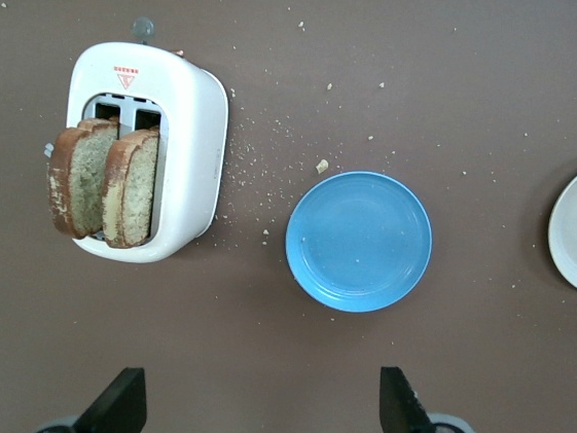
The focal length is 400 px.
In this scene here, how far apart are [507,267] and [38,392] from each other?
2.491ft

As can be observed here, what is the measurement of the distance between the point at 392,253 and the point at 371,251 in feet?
0.094

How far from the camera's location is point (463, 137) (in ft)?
1.743

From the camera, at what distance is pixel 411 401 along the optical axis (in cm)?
12.0

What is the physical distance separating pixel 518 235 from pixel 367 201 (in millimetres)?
217

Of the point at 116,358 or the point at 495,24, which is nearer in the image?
the point at 495,24

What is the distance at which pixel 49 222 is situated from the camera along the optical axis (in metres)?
0.589

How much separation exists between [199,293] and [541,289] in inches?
19.58

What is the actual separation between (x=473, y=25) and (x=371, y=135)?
184mm

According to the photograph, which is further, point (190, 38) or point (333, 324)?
point (333, 324)

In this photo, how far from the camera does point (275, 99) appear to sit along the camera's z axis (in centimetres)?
53.8

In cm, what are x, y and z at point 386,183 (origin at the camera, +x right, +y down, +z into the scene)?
(13.0, -4.4, 53.3)

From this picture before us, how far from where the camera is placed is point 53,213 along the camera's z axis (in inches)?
13.36

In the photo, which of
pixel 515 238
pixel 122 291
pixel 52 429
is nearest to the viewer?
pixel 52 429

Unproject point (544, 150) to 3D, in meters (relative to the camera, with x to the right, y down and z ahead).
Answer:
(0.341, -0.087, 0.527)

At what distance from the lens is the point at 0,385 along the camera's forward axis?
647 millimetres

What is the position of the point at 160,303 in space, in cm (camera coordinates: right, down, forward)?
(-19.4, 13.3, 60.3)

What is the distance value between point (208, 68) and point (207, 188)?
0.170m

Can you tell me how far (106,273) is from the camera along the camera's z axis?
0.599m

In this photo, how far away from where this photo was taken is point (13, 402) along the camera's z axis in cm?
65.2

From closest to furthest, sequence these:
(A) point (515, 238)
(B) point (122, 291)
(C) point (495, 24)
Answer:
1. (C) point (495, 24)
2. (A) point (515, 238)
3. (B) point (122, 291)

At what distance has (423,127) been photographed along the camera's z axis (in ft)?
1.746

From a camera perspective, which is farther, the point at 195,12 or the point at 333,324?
the point at 333,324
